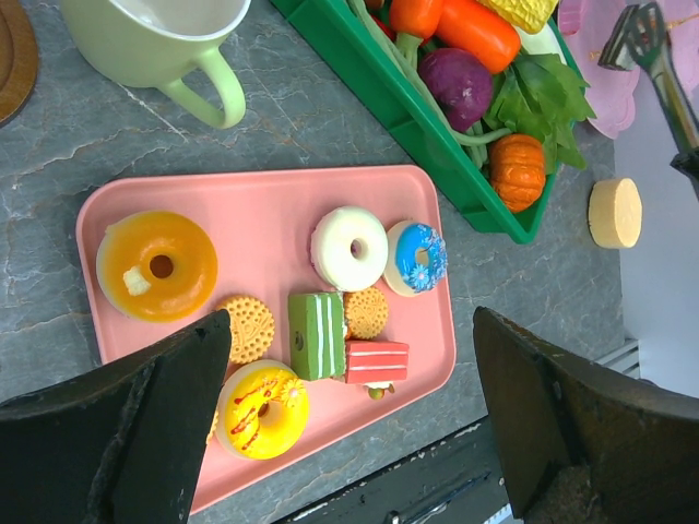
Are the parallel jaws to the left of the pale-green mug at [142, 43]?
No
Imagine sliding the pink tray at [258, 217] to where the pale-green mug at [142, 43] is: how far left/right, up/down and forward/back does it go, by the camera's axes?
Left by 28 mm; up by 71 mm; back by 120 mm
